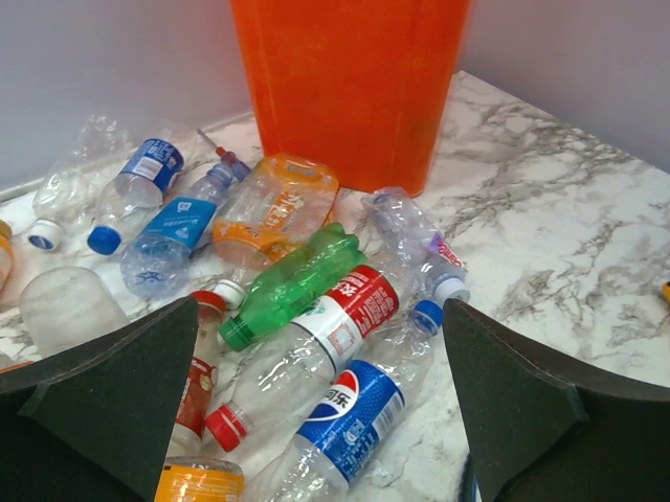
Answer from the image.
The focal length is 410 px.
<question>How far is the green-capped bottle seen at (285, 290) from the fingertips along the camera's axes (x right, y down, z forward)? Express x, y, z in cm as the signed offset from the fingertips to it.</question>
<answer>(-4.3, 1.3, 23.5)</answer>
